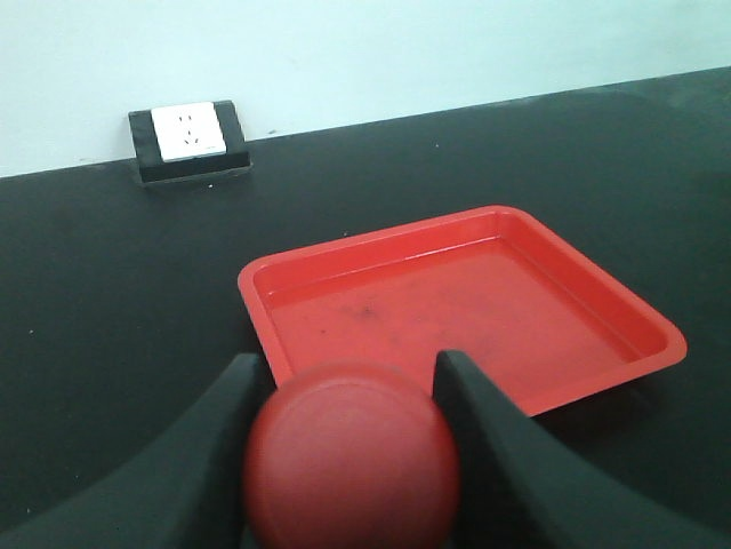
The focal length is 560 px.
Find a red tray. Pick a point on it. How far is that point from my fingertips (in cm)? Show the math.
Where the fingertips would meet: pixel (354, 389), depth ≈ 12.0 cm
Red tray: pixel (481, 280), depth ≈ 58.1 cm
Forward = object depth − fingertip depth = 58.1 − 12.0 = 46.1 cm
Right of the fingertips ≈ 13.1 cm
Down from the fingertips ≈ 0.3 cm
Distance = √(forward² + right² + down²) = √(46.1² + 13.1² + 0.3²) = 47.9 cm
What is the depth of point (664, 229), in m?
0.670
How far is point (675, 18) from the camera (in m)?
1.079
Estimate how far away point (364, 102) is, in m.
0.927
